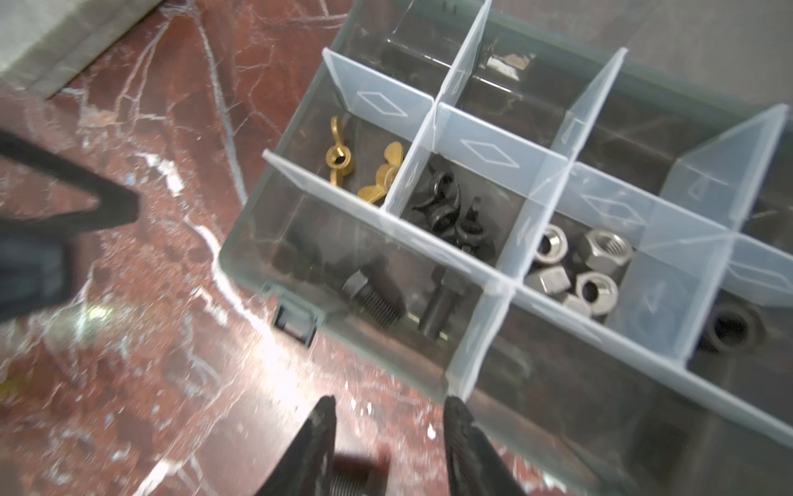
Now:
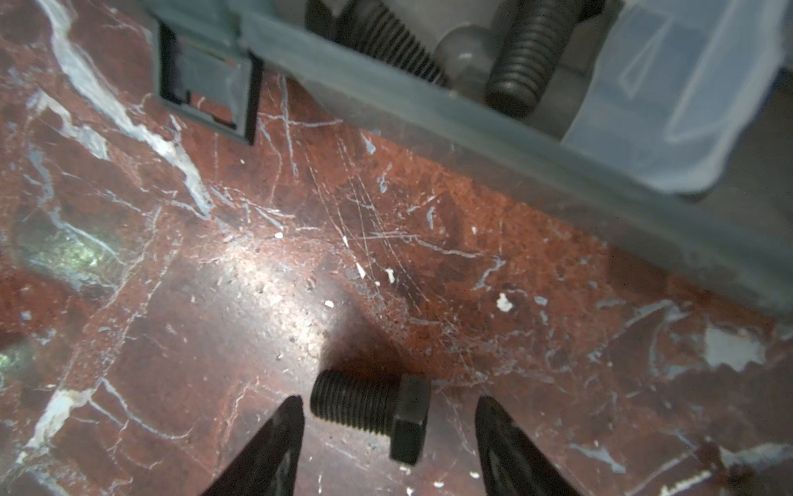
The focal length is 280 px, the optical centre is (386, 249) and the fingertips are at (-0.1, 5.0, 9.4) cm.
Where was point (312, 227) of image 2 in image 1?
[329, 376]
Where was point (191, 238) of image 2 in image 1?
[261, 375]
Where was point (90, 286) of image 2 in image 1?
[198, 396]
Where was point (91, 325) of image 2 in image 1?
[193, 420]
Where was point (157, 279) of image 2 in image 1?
[237, 396]
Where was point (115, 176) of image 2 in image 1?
[227, 335]
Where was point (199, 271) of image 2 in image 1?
[263, 394]
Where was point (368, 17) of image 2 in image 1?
[367, 294]
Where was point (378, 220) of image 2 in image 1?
[365, 375]
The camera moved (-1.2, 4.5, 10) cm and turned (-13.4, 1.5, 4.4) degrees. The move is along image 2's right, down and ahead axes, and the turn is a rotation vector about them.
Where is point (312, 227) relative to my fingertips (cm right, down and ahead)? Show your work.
In image 1: (329, 376)
Lens distortion: small, but non-square pixels can throw off triangulation
Depth: about 10.5 cm
Right of the camera = (x - centre x) * depth / focal length = (312 - 386) * 10.5 / 280 = -2.8 cm
Down from the camera = (y - centre y) * depth / focal length = (227 - 249) * 10.5 / 280 = -0.8 cm
Offset = (right, down, depth) - fingertips = (-2.8, -0.8, 10.5) - (-0.1, 5.0, 9.4) = (-2.7, -5.8, 1.1) cm
Between the fingers? no
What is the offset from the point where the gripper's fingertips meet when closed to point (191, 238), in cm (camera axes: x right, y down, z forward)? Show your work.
In image 1: (261, 375)
Lens distortion: small
Corrected for the turn = (261, 375) rotated by (13.4, -1.5, -4.4) degrees = (269, 312)
Shift in x = 269 - 191 = 78 px
Pixels from centre = 269 - 386 = -117 px
Depth = (focal length * move right - pixels from centre * move ahead) / shift = (280 * (-1.2) - (-117) * 10) / 78 = (-336 - (-1170)) / 78 = 834 / 78 = 10.7 cm
Right of the camera = (x - centre x) * depth / focal length = (191 - 386) * 10.7 / 280 = -7.5 cm
Down from the camera = (y - centre y) * depth / focal length = (238 - 249) * 10.7 / 280 = -0.4 cm
Offset = (right, down, depth) - fingertips = (-7.5, -0.4, 10.7) - (-0.1, 5.0, 9.4) = (-7.4, -5.4, 1.3) cm
Between the fingers? no
